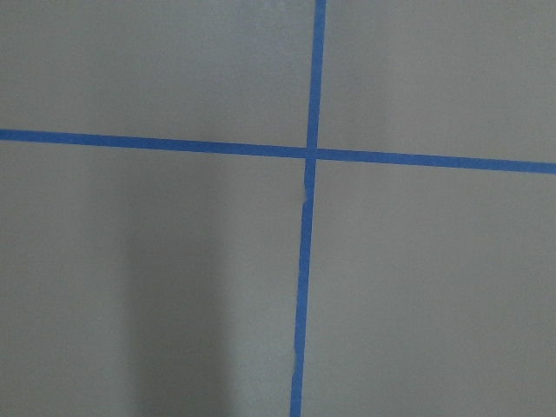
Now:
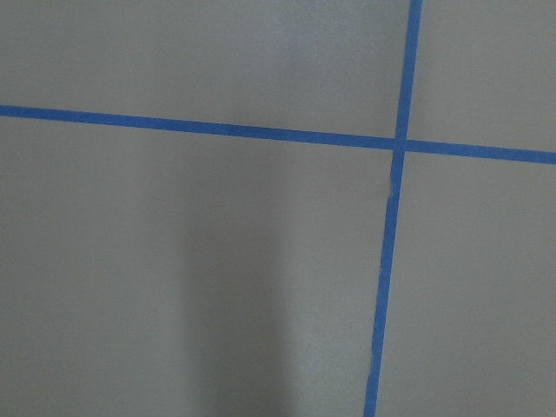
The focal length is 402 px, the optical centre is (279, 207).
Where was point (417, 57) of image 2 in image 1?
[323, 73]
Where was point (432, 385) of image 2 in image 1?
[352, 378]
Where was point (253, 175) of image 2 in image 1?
[174, 186]
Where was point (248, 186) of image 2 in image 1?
[169, 197]
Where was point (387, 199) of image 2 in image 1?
[302, 204]
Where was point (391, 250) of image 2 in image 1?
[308, 252]
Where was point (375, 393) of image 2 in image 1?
[300, 391]
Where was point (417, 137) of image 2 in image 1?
[325, 146]
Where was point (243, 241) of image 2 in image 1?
[167, 251]
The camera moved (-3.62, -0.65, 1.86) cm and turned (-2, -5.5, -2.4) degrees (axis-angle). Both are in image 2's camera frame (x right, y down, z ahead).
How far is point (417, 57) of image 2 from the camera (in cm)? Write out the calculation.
Match in image 1: (323, 73)
Lens distortion: small
Without the rotation = (323, 73) rotated by (2, 5.5, 2.4) degrees = (369, 58)
Shift in x = 369 - 417 = -48 px
Pixels from centre = 369 - 279 = 90 px
Depth = (focal length · move right - pixels from centre · move ahead) / shift = (402 · (-3.62) - 90 · 1.86) / (-48) = (-1455.24 - 167.4) / (-48) = -1622.64 / (-48) = 33.8 cm
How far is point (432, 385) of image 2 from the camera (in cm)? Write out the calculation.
Match in image 1: (352, 378)
Lens distortion: small
Without the rotation = (352, 378) rotated by (2, 5.5, 2.4) degrees = (384, 369)
Shift in x = 384 - 432 = -48 px
Pixels from centre = 384 - 279 = 105 px
Depth = (focal length · move right - pixels from centre · move ahead) / shift = (402 · (-3.62) - 105 · 1.86) / (-48) = (-1455.24 - 195.3) / (-48) = -1650.54 / (-48) = 34.4 cm
